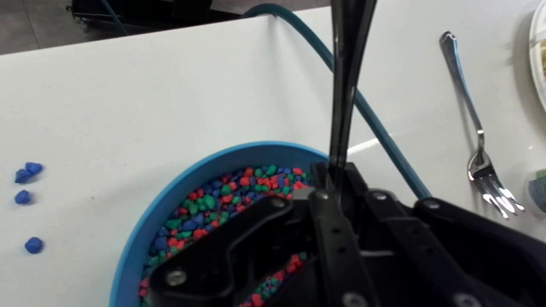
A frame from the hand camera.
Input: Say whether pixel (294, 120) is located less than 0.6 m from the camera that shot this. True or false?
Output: True
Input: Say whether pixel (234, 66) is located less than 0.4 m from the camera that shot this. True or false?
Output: True
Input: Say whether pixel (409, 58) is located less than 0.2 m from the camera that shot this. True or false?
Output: False
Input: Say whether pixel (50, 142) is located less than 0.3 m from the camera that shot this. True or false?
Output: True
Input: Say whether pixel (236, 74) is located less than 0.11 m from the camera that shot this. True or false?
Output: False
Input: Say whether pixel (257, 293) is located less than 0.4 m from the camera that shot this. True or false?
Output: True
